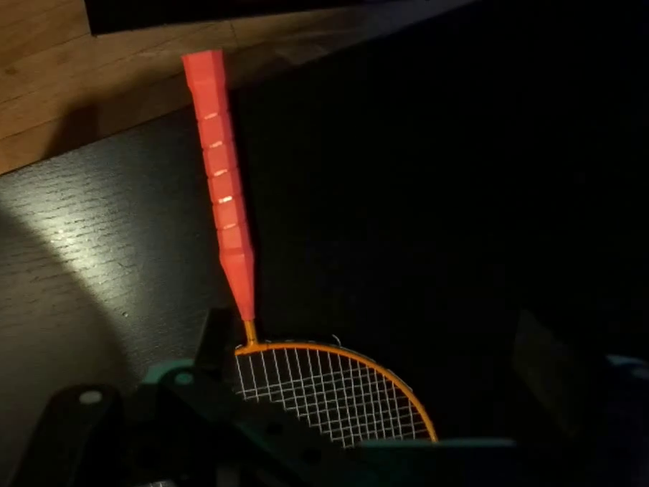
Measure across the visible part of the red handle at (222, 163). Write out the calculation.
True size ≈ 19.9 cm
Opposite edges: (201, 51), (252, 319)
Size in the image = √((252 - 201)² + (319 - 51)²) = 273 px
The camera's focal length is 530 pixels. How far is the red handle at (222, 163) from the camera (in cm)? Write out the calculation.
Distance from the camera = focal length · true size / size in the image = 530 · 19.9 / 273 = 38.6 cm
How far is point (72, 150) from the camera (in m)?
0.395
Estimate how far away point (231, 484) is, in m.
0.097
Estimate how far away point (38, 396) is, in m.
0.445
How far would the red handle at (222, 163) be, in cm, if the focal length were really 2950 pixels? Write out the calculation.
Distance from the camera = focal length · true size / size in the image = 2950 · 19.9 / 273 = 215.0 cm
